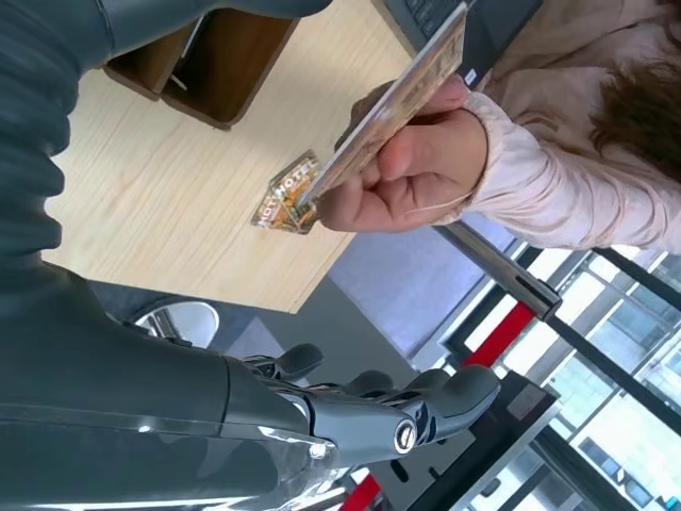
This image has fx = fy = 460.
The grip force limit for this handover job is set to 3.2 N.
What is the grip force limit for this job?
The grip force limit is 3.2 N.
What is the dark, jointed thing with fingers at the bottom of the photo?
A robotic hand
Find out if the table near (204, 202) is farther than 0.6m from the camera
(Y/N)
N
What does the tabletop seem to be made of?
The tabletop seems to be made of light-coloured wood or a wood-look laminate.
In this picture, how far from the camera is the point at (493, 42)? No need to be exact.
around 0.50m
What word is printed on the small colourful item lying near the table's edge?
The word "HOTEL" is printed on it.
If I drew a straight line from the point at (284, 274) to the point at (286, 200), how long would it be? No need to be exact.
around 0.11m
Which object has the greater depth, the point at (77, 205) or the point at (286, 200)?
the point at (286, 200)
